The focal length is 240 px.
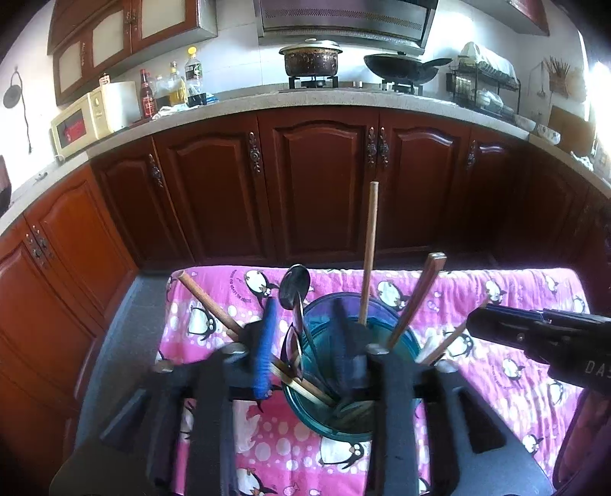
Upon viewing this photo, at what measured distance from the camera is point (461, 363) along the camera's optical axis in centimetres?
24.8

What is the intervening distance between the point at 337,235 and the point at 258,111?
1.885 ft

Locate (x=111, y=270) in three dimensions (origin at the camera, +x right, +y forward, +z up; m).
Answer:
(-0.915, 0.852, -0.102)

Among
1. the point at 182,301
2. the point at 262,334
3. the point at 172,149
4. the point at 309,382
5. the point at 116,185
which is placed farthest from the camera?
the point at 116,185

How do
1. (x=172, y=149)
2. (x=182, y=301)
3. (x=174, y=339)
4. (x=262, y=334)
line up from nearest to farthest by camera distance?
(x=262, y=334) → (x=174, y=339) → (x=182, y=301) → (x=172, y=149)

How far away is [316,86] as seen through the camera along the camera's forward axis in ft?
2.631

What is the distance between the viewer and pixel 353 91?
0.595 meters

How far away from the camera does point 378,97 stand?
1.971ft

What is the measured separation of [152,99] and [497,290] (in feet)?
4.524

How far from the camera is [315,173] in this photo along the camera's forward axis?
79.1 centimetres

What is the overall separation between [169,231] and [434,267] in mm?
1045

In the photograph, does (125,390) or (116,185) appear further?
(116,185)

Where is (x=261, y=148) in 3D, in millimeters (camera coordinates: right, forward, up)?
(-136, 725, 337)

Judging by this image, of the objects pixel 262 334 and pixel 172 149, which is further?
pixel 172 149

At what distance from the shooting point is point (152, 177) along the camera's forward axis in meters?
0.754

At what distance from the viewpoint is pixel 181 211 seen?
0.867 m

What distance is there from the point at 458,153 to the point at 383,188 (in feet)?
1.166

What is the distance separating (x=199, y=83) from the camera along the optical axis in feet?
2.369

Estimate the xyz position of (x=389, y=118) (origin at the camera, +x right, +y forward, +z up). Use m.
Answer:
(0.291, 0.658, 0.435)

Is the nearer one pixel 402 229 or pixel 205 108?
pixel 205 108

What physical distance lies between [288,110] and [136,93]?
40.29 inches

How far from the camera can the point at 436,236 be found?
38.17 inches

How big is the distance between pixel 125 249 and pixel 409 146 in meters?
1.363
